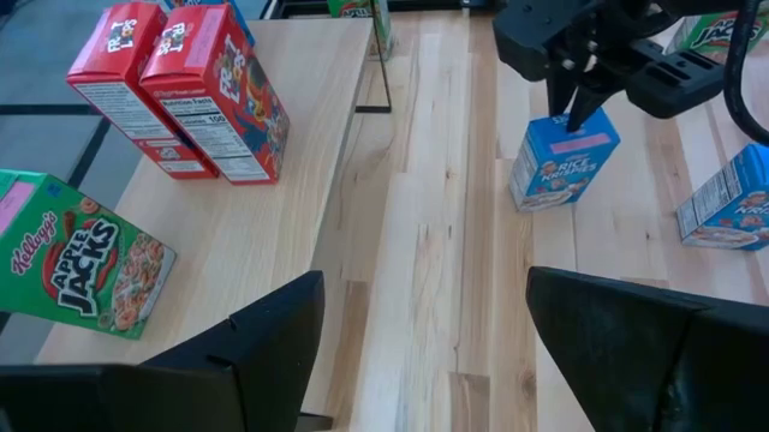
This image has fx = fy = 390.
TCP correction for the red box near (x=204, y=78) ... 12.3 centimetres to the left / 5.6 centimetres up
the blue box near (x=561, y=157) lateral side ... right
sideways move to the green cereal box near (x=84, y=264) ... 19.9 centimetres to the left
